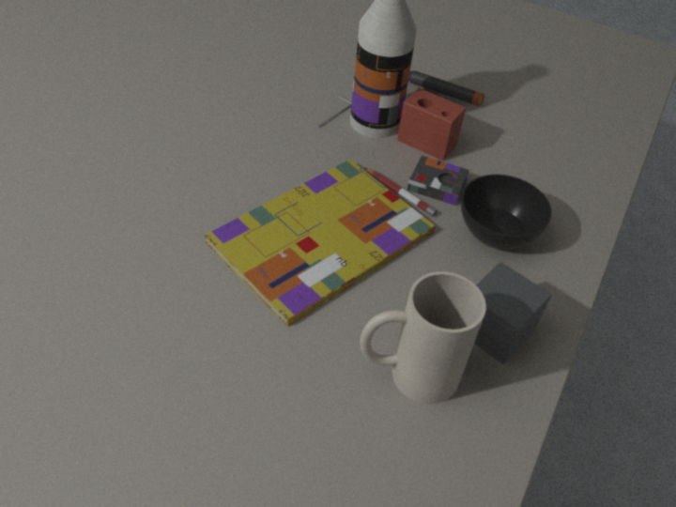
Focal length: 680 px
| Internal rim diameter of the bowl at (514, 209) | 97 millimeters |
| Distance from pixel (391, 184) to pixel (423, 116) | 99 millimeters |
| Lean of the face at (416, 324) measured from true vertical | 1° |
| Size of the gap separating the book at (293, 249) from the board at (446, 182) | 27 millimeters |
